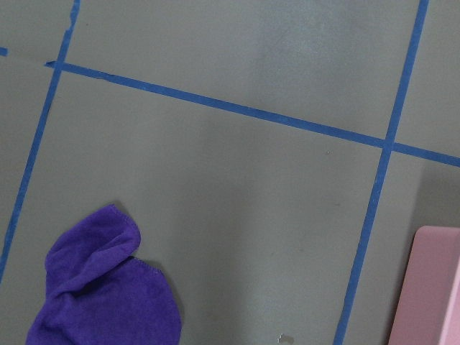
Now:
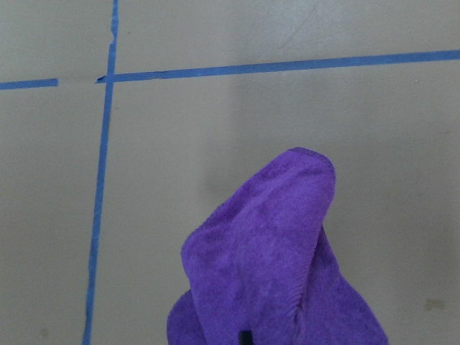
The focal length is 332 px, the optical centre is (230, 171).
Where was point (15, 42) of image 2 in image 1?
out of view
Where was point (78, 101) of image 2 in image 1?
[24, 79]
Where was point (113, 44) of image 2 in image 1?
[69, 32]
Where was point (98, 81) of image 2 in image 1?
[47, 64]
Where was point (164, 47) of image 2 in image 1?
[117, 51]
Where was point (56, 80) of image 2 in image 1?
[6, 50]
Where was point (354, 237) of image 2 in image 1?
[237, 270]
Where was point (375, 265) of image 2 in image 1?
[246, 296]
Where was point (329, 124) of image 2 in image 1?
[244, 169]
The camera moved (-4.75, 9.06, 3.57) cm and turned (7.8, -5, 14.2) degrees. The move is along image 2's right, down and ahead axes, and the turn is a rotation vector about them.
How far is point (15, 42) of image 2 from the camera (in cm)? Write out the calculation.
Match in image 1: out of view, so can't triangulate
Depth: about 43.8 cm
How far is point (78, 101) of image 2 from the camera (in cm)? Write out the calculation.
Match in image 1: (24, 79)
Lens distortion: small
Corrected for the turn = (24, 79) rotated by (-7.8, 5, -14.2) degrees = (55, 175)
Shift in y = 175 - 101 = 74 px
Pixels from centre = 175 - 171 = 4 px
Depth = (focal length * move down - pixels from centre * move ahead) / shift = (332 * 9.06 - 4 * 3.57) / 74 = (3007.92 - 14.28) / 74 = 2993.64 / 74 = 40.5 cm
